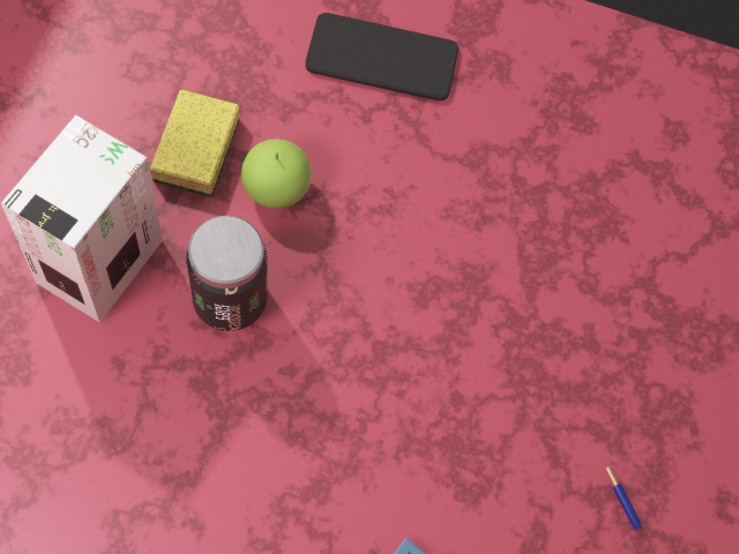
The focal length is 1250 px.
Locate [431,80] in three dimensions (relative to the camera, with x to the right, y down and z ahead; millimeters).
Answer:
(62, -198, 1252)

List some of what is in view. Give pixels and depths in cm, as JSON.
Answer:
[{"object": "plug", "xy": [625, 501], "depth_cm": 109.5}, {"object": "phone", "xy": [382, 57], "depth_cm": 125.8}, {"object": "sponge", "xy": [195, 143], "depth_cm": 118.2}, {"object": "box", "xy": [86, 217], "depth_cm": 99.4}]

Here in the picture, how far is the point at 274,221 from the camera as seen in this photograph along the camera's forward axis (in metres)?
1.19

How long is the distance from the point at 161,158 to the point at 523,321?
0.37 metres

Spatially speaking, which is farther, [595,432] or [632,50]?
[632,50]

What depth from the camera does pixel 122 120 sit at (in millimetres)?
1217

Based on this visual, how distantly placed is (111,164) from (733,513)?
2.036 ft

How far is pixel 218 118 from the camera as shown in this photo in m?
1.20

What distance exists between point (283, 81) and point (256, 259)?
270 millimetres

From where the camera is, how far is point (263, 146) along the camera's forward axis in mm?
1155

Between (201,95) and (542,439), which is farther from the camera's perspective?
(201,95)

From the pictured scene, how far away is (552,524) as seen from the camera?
3.580 ft

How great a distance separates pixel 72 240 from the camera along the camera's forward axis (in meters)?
0.98

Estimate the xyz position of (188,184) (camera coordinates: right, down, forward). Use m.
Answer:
(-0.170, -0.088, 1.176)

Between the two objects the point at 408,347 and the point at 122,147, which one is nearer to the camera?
the point at 122,147

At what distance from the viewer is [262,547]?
106.5cm

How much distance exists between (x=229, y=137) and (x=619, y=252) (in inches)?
15.41

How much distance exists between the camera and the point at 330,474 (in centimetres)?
109.4
